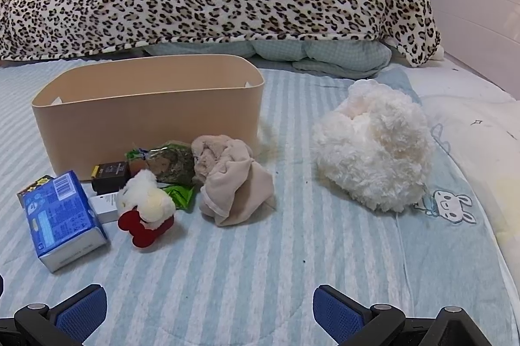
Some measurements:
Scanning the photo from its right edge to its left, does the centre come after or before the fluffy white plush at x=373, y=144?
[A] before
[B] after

[B]

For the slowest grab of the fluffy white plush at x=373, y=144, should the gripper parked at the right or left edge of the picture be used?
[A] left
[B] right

[A]

